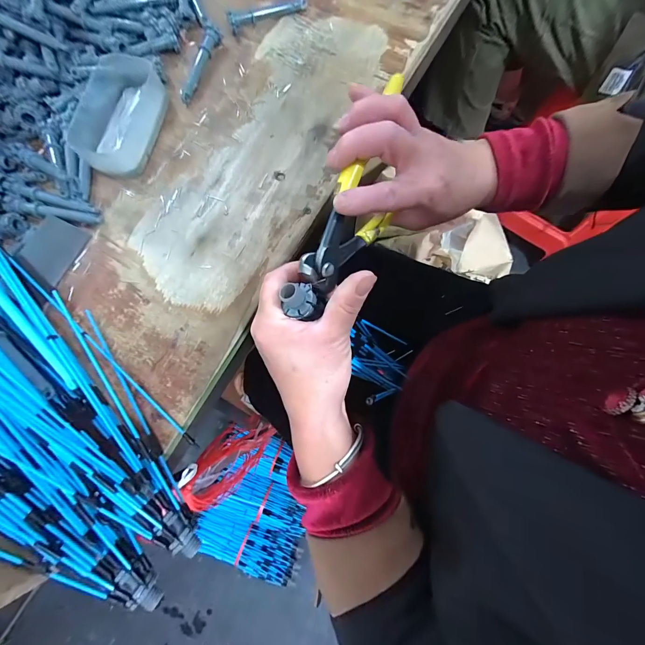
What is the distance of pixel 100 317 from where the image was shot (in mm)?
306

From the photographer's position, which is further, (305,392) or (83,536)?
(83,536)

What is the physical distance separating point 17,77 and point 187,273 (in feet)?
0.961

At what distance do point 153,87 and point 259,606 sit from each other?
1.313 meters

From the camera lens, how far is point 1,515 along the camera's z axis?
0.715 feet

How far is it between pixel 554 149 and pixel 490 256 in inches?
27.72

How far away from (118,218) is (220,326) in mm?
168

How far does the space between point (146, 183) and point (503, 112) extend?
1.130 metres

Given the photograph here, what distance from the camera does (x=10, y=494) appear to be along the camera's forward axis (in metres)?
0.228

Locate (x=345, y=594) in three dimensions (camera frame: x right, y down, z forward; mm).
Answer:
(15, 177, 203)

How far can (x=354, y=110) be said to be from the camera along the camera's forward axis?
204 millimetres

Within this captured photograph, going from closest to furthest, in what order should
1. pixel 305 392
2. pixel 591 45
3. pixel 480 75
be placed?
pixel 305 392
pixel 591 45
pixel 480 75

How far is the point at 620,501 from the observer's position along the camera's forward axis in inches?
4.61

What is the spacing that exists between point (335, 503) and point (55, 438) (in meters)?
0.231

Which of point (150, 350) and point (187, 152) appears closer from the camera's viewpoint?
point (150, 350)

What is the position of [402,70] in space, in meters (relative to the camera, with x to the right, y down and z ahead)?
(0.090, -0.285, 0.353)

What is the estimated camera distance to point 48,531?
0.741 feet

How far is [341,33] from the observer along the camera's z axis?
14.39 inches

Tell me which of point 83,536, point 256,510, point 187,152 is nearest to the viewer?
point 83,536

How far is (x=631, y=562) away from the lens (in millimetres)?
105

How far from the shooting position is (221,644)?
3.064ft

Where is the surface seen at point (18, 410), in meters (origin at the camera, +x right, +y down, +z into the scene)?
(-0.242, 0.070, 0.249)

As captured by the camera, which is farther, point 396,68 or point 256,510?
point 256,510
